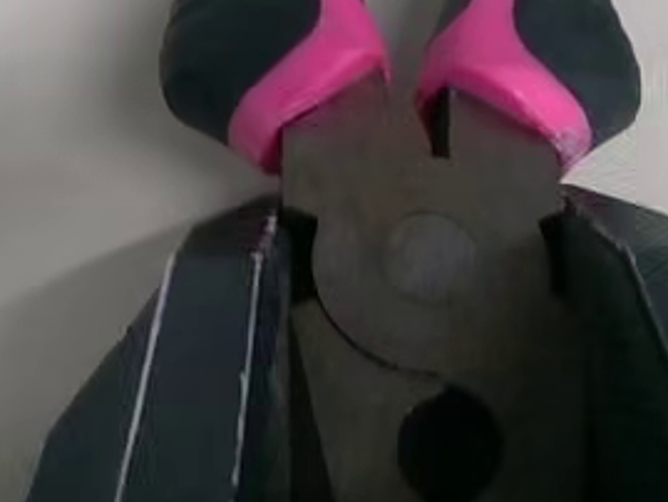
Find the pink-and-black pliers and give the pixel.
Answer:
(423,247)

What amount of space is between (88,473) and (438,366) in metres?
0.03

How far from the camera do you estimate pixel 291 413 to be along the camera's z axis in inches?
3.13

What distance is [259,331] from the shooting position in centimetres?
7.2

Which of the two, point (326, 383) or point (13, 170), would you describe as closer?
point (326, 383)

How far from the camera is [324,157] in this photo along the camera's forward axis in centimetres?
8.9

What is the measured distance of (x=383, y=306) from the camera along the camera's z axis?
0.267 ft

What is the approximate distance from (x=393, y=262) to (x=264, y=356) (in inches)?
0.71

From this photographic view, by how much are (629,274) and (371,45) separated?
0.04 m

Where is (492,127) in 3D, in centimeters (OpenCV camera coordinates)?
(1.5, -1.2, 9.2)

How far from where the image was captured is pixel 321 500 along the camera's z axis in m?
0.08

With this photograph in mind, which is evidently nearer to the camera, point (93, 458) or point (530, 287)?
point (93, 458)

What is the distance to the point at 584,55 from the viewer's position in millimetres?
95

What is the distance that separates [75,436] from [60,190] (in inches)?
2.03

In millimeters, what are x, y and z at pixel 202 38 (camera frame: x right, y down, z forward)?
(-13, -21, 95)

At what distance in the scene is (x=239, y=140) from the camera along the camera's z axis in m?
0.10

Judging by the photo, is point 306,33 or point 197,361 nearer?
point 197,361

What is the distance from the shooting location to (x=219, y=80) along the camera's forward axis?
94mm
